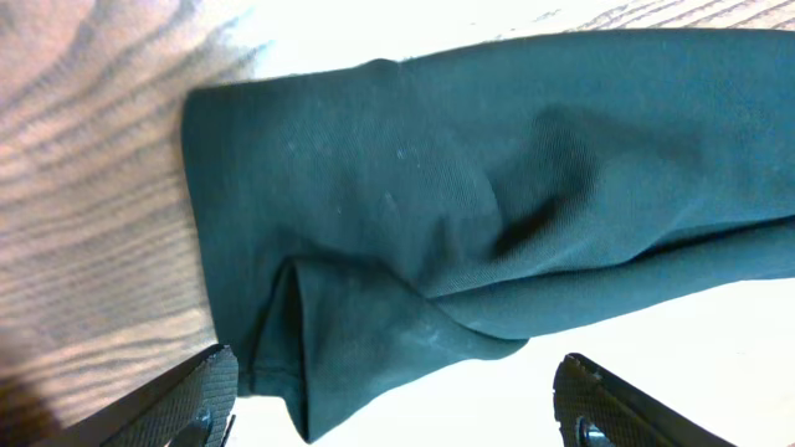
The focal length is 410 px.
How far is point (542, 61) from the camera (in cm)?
18.1
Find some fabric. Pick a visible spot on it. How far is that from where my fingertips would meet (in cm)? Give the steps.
Where the fingertips would meet: at (395, 367), depth: about 9.5 cm
Fabric: at (465, 199), depth: about 18.9 cm
Forward = object depth - fingertip depth = 18.9 - 9.5 = 9.4 cm
Right of the fingertips: about 3.2 cm
Down from the fingertips: about -4.5 cm
Straight-line distance = sqrt(forward^2 + right^2 + down^2) = sqrt(9.4^2 + 3.2^2 + (-4.5)^2) = 10.9 cm
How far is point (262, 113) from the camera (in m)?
0.156
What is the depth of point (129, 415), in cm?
6.1
